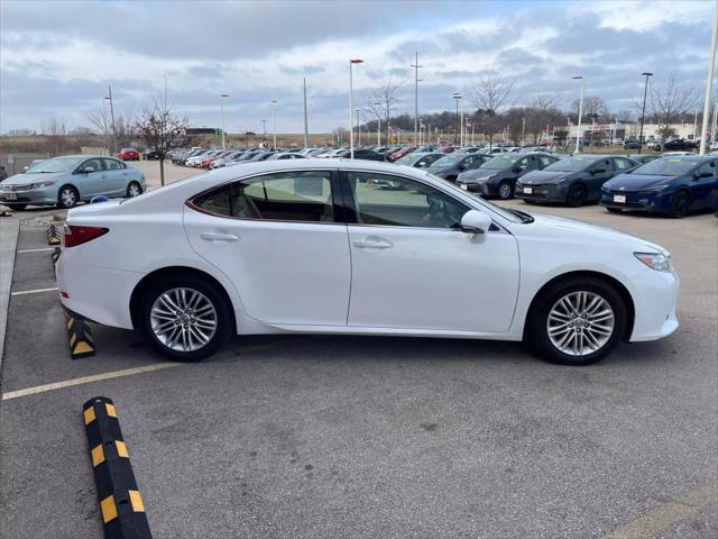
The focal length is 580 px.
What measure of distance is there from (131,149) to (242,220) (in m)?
63.2

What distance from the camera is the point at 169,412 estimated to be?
3.83m

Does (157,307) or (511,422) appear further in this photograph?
(157,307)

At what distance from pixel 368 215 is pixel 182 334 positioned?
175 cm

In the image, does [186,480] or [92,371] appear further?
[92,371]

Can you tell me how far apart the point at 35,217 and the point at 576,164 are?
15161mm

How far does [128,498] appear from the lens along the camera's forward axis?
9.25ft

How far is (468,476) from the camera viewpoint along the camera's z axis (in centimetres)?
311

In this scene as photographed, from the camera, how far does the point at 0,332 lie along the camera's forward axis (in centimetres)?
544

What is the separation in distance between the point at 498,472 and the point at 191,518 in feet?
5.30

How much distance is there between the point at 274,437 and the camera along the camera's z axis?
3.51 meters

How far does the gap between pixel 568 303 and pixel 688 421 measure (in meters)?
1.18

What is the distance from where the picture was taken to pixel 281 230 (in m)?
4.42

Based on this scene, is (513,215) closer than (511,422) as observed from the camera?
No

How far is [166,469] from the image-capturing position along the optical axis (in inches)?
124

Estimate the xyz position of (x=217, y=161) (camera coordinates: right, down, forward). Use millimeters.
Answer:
(-10796, -8235, 43906)

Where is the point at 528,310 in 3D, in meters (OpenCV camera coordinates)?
(1.35, 0.32, 4.57)

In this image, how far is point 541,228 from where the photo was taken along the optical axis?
459cm

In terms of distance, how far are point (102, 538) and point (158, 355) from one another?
2.31 meters

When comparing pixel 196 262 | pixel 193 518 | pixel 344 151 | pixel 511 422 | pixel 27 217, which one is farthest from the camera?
pixel 344 151

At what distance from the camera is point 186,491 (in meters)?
2.96

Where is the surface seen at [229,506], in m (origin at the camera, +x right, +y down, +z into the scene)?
(-0.64, 1.17, 2.84)

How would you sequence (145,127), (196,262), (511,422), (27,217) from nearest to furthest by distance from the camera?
(511,422), (196,262), (27,217), (145,127)
